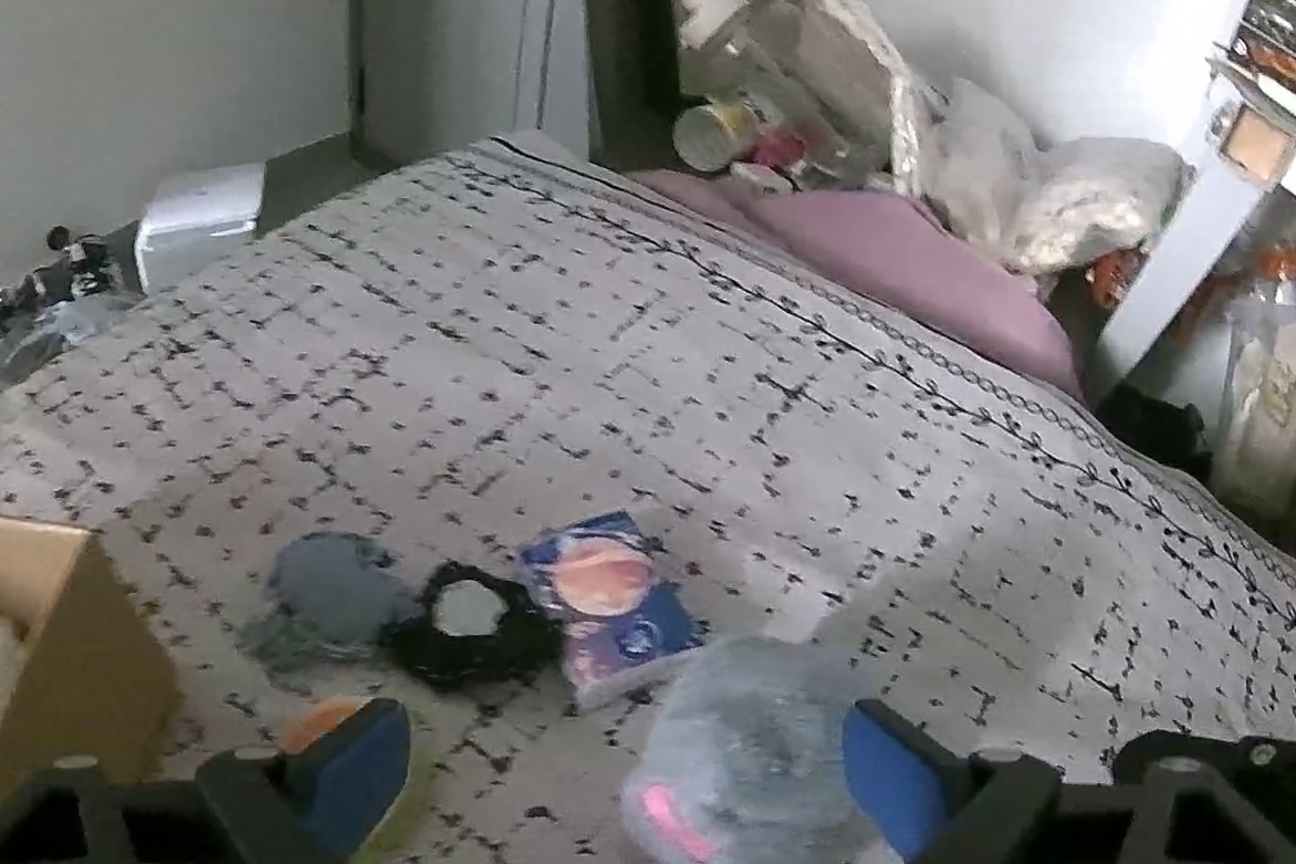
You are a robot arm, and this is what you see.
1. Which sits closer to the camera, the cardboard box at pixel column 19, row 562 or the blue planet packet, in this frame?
the cardboard box
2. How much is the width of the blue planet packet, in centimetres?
4.5 cm
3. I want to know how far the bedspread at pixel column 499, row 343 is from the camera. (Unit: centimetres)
43.0 cm
